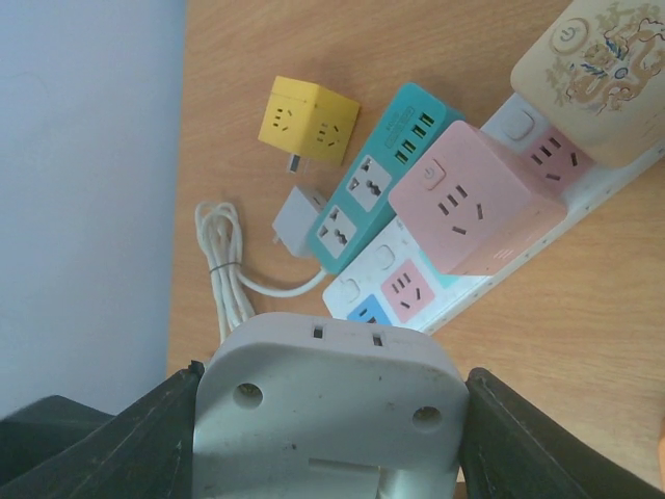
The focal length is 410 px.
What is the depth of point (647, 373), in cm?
21.8
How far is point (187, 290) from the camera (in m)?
0.569
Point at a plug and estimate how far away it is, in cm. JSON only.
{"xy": [303, 205], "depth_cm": 37.1}
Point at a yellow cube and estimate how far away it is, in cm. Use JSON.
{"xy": [308, 120], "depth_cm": 33.0}
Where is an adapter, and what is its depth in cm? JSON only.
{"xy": [356, 213], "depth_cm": 32.4}
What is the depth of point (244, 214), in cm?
48.1
